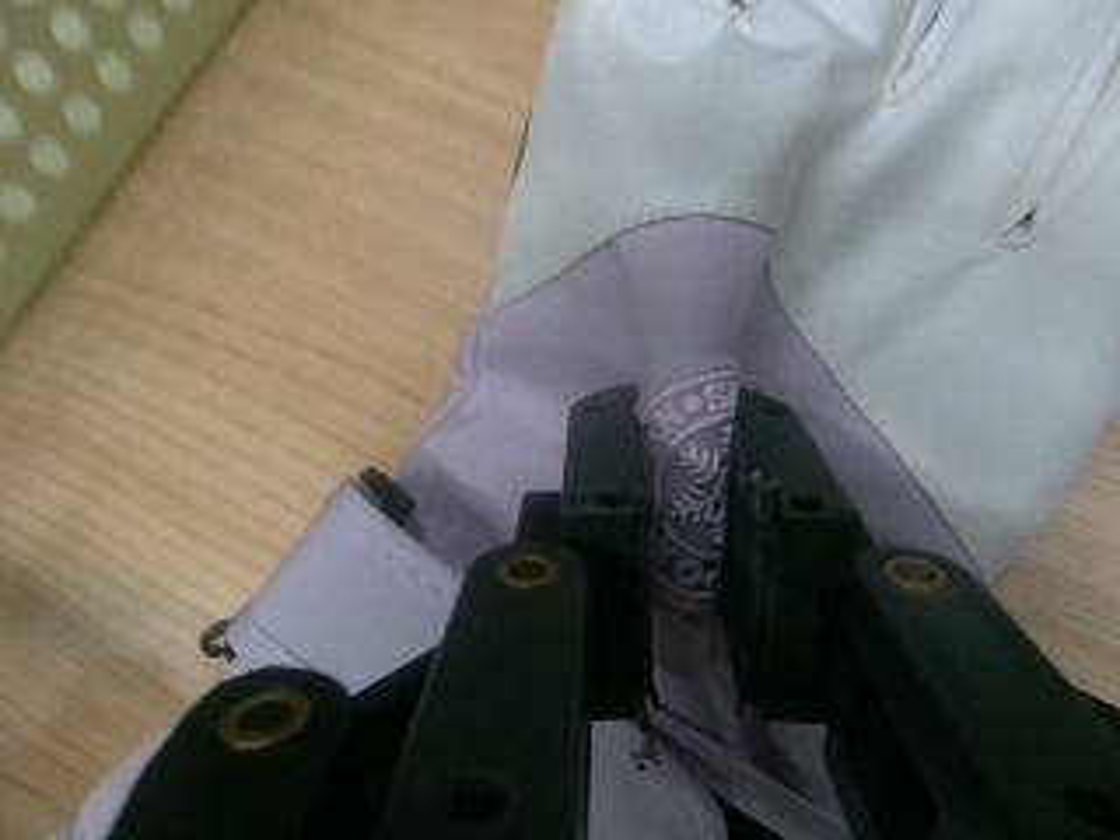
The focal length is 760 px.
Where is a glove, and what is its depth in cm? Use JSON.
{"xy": [876, 208], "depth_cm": 11.3}
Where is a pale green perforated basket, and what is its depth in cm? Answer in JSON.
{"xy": [15, 89], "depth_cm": 18.9}
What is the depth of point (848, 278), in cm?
11.6
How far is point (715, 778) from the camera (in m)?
0.093
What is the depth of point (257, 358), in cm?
20.1
